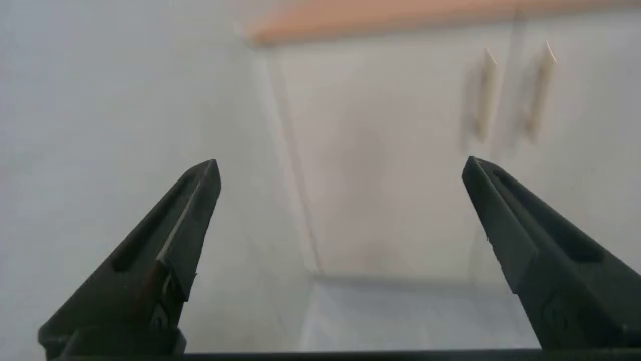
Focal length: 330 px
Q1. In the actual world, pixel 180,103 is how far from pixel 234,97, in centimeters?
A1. 13 centimeters.

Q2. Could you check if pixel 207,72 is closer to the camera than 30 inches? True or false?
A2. True.

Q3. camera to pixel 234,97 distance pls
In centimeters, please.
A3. 56 centimeters.

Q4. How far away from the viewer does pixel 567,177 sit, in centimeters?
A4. 62 centimeters.

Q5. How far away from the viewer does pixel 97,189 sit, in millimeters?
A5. 346 millimeters.

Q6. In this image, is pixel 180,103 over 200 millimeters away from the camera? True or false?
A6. True.

